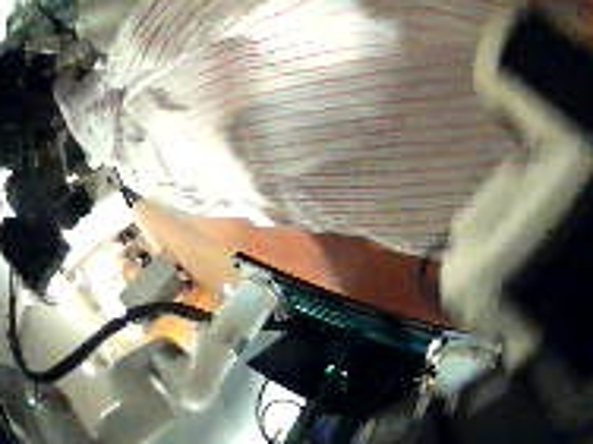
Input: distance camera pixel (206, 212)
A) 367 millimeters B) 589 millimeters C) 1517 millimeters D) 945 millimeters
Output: A
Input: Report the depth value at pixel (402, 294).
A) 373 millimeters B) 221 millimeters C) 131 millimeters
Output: B
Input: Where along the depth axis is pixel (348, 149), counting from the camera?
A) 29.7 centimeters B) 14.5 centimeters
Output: B
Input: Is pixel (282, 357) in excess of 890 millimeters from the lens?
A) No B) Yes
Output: A
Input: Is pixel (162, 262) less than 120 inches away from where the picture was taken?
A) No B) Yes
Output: A
